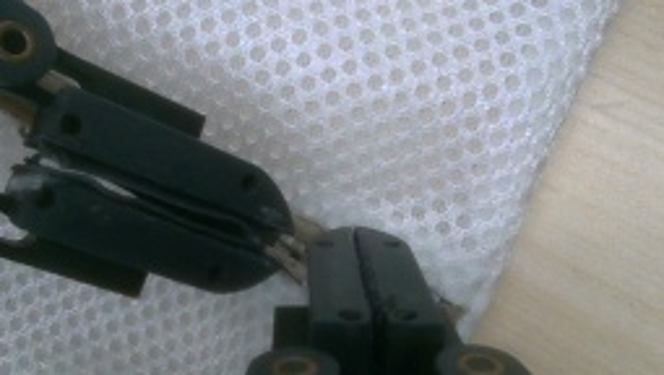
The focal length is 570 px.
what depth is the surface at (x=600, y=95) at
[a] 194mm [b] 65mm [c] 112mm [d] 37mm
c
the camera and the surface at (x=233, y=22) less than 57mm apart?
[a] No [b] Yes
a
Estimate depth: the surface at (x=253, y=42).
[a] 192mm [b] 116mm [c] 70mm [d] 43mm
b
